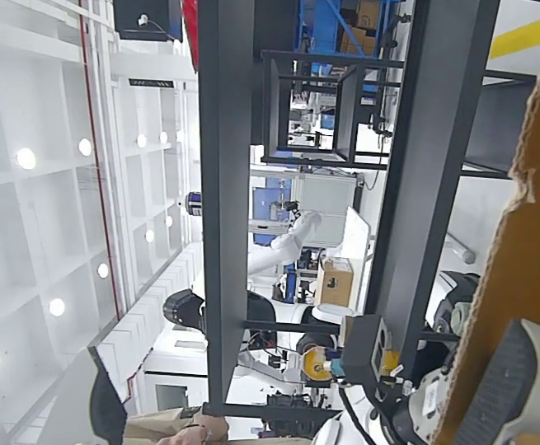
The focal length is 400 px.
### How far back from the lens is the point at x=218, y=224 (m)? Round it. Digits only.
0.61

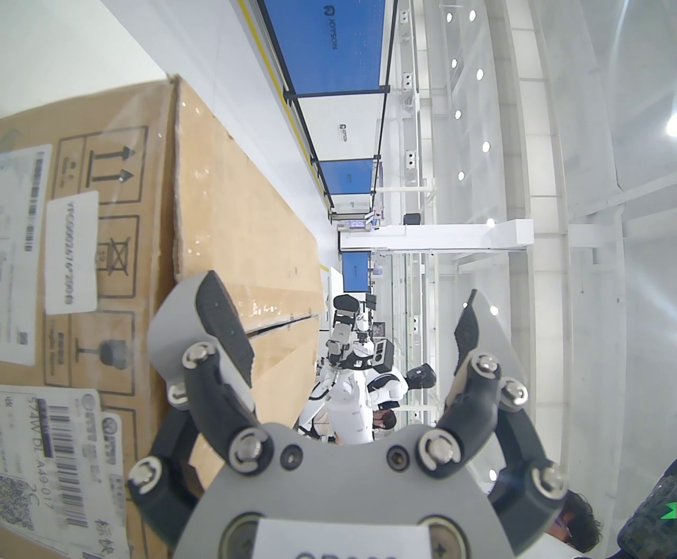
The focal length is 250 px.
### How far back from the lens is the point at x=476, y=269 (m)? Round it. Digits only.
5.59

